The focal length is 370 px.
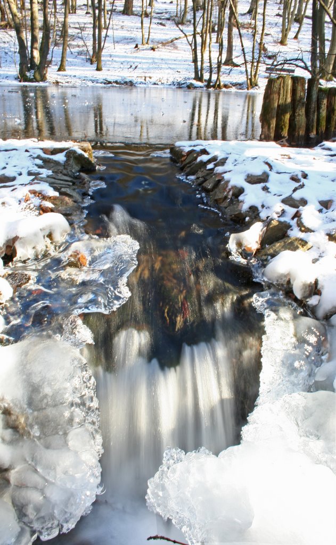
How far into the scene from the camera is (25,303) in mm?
3076

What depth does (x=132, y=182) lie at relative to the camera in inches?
221

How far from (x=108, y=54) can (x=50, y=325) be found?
3040 cm

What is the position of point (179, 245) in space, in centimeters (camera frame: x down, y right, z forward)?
(-30, 13, 411)

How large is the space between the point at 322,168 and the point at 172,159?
9.11 feet

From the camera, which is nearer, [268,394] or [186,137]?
[268,394]

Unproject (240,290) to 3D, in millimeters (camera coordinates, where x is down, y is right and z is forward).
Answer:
(174, 689, 3504)

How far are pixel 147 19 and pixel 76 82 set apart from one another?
20.7 meters

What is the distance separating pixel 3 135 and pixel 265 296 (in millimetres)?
6472

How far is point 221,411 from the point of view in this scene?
2.61 metres

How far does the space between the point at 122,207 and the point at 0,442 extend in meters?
3.29

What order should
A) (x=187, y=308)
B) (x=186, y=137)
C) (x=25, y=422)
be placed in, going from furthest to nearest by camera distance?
(x=186, y=137)
(x=187, y=308)
(x=25, y=422)

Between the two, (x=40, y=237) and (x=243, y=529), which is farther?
(x=40, y=237)

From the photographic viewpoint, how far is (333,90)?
20.7 feet

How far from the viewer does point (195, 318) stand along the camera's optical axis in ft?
10.4

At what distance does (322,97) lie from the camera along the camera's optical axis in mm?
6359

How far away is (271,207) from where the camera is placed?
14.0ft

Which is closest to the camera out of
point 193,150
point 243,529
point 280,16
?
point 243,529

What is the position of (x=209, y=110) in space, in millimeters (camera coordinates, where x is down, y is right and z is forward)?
(-5425, 1390, 12414)

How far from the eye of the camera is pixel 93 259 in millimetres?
3727

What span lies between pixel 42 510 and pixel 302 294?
8.18 feet

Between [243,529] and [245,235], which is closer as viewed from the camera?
[243,529]

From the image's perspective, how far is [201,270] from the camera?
12.3 feet
